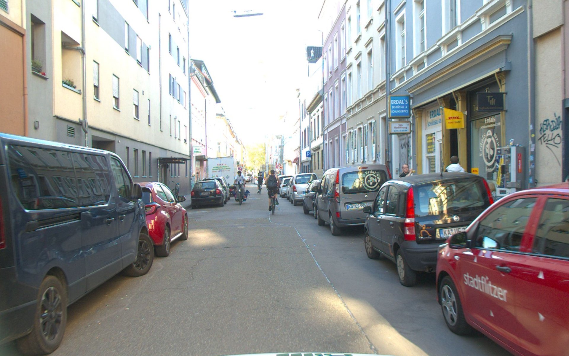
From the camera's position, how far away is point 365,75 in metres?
25.1

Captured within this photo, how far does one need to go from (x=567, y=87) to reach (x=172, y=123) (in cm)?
2991

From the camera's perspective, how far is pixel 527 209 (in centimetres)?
386

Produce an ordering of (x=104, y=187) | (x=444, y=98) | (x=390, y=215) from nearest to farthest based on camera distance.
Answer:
(x=104, y=187)
(x=390, y=215)
(x=444, y=98)

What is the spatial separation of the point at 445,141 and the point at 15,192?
12524 mm

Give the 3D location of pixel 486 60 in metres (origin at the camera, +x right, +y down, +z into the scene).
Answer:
(4.80, -2.66, 11.65)

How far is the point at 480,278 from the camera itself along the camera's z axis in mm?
4263

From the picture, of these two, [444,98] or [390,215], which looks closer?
[390,215]

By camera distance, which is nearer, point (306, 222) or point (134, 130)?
point (306, 222)

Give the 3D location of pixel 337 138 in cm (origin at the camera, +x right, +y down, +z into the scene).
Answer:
(346, -249, 3462)

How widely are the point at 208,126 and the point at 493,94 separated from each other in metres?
53.0

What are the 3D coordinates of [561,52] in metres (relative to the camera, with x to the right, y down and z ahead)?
(5.05, -2.16, 8.88)

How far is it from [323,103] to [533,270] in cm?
3781

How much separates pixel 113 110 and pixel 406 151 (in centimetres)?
1241

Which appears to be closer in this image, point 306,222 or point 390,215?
point 390,215

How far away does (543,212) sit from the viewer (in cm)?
351

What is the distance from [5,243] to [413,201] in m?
5.11

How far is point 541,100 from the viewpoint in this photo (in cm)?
948

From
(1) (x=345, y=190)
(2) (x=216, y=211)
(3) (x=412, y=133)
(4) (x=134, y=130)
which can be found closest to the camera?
(1) (x=345, y=190)

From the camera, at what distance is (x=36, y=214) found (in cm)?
417

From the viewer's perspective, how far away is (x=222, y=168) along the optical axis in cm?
4015

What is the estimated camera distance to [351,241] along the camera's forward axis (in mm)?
11547

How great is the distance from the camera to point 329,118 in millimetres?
37659
